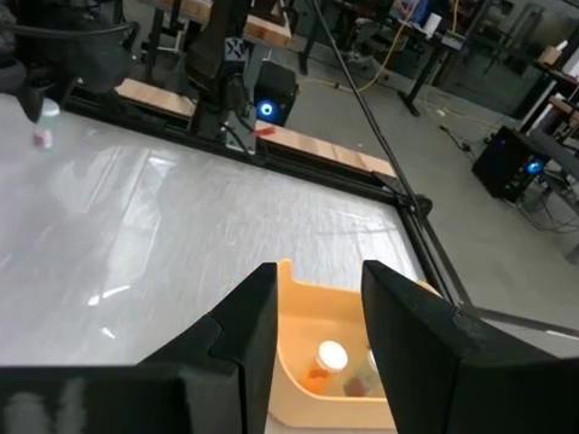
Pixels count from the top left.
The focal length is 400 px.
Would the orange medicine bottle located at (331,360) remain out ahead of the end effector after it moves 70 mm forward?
Yes
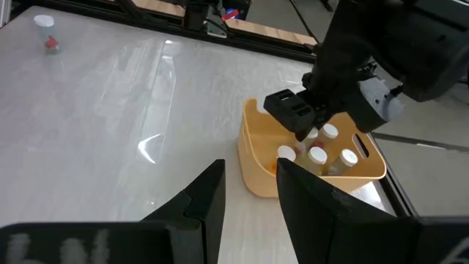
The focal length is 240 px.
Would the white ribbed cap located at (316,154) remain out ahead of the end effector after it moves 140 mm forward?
Yes
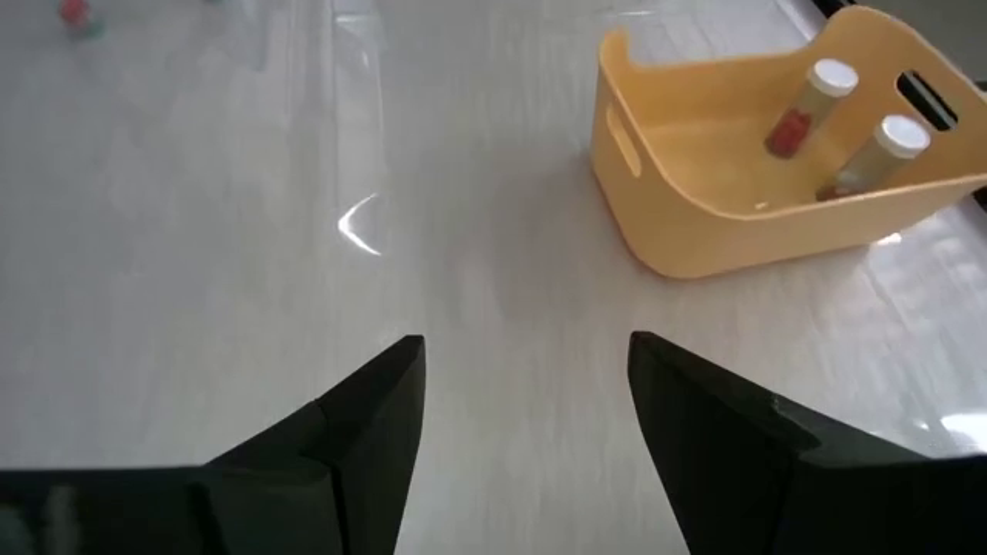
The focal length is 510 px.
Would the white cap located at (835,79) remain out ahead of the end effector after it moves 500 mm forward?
No
